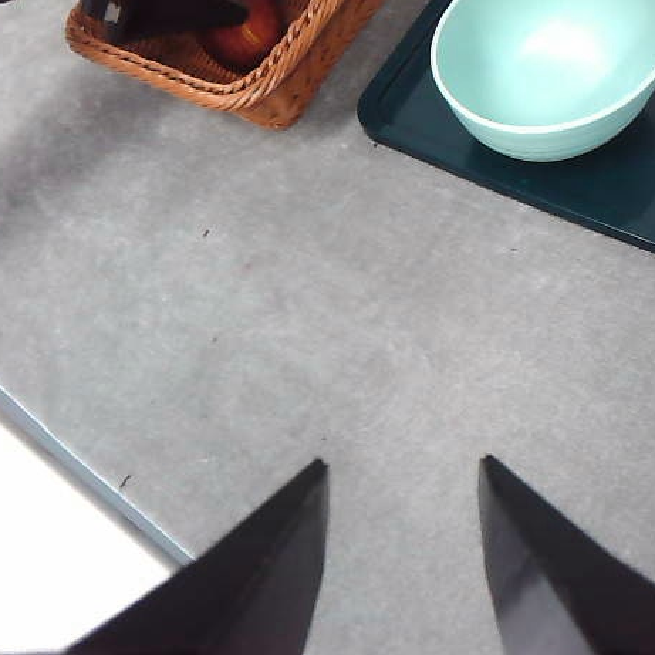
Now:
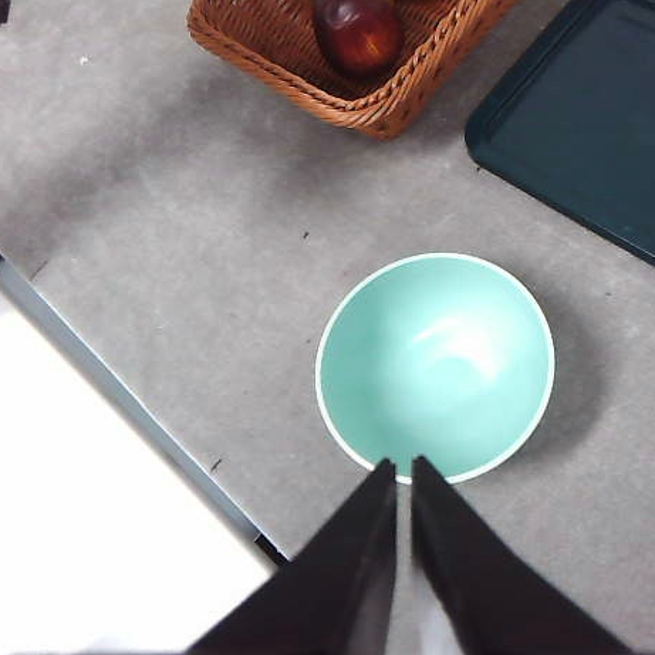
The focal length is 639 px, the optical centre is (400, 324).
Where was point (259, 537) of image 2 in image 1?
[174, 552]
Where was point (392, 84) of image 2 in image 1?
[268, 62]
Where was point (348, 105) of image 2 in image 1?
[226, 89]
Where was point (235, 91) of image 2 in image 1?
[127, 103]
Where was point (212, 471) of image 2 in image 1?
[121, 488]
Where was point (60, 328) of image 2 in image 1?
out of view
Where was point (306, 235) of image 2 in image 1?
[206, 233]
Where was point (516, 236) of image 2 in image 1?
[418, 205]
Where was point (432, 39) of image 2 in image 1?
[305, 15]
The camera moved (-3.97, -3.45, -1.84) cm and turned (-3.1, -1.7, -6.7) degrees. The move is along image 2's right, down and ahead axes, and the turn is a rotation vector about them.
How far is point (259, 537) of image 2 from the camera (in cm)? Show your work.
In image 1: (174, 552)
Lens distortion: small
With the camera's turn undone = (174, 552) rotated by (3.1, 1.7, 6.7) degrees = (176, 486)
Disparity in x = 176 - 259 = -83 px
Pixels from centre = 176 - 400 = -224 px
Depth = (focal length * move right - pixels from centre * move ahead) / disparity = (639 * (-3.97) - (-224) * (-1.84)) / (-83) = (-2536.83 - 412.16) / (-83) = -2948.99 / (-83) = 35.5 cm
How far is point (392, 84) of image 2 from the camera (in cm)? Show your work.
In image 1: (268, 62)
Lens distortion: small
With the camera's turn undone = (268, 62) rotated by (3.1, 1.7, 6.7) degrees = (319, 9)
Disparity in y = 9 - 84 = -75 px
Pixels from centre = 9 - 324 = -315 px
Depth = (focal length * move down - pixels from centre * move ahead) / disparity = (639 * (-3.45) - (-315) * (-1.84)) / (-75) = (-2204.55 - 579.6) / (-75) = -2784.15 / (-75) = 37.1 cm
